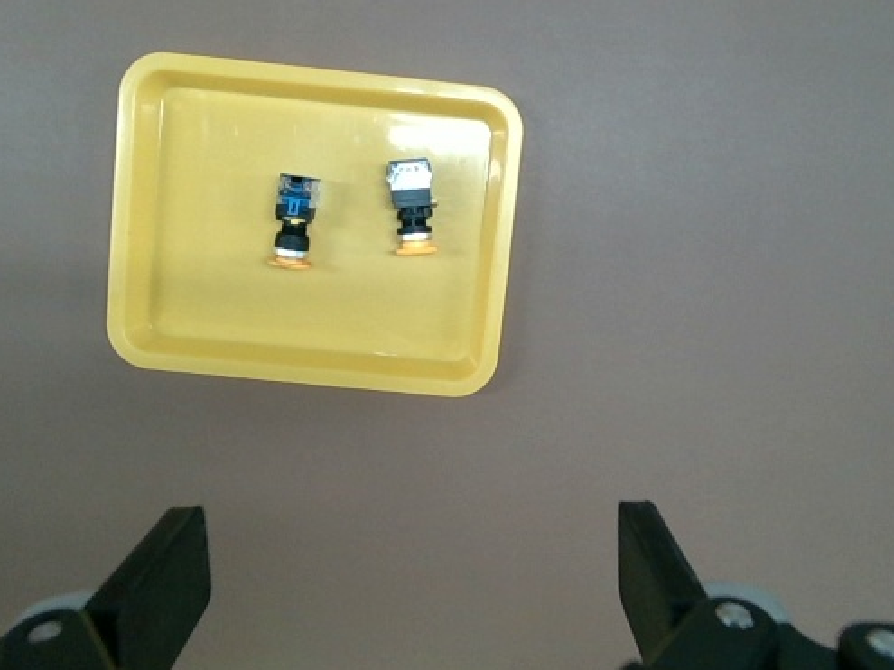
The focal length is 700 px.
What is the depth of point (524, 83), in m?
0.599
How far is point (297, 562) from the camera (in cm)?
63.5
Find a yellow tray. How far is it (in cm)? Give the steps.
Pixel: (380, 320)
Edges: (115, 206), (508, 247)
Size in pixels = sqrt((508 - 115)**2 + (247 - 206)**2) = 395 px
Real size ~ 32.9 cm
Distance from the camera = focal length * real size / size in pixels = 700 * 32.9 / 395 = 58.3 cm
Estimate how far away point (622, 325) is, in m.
0.622
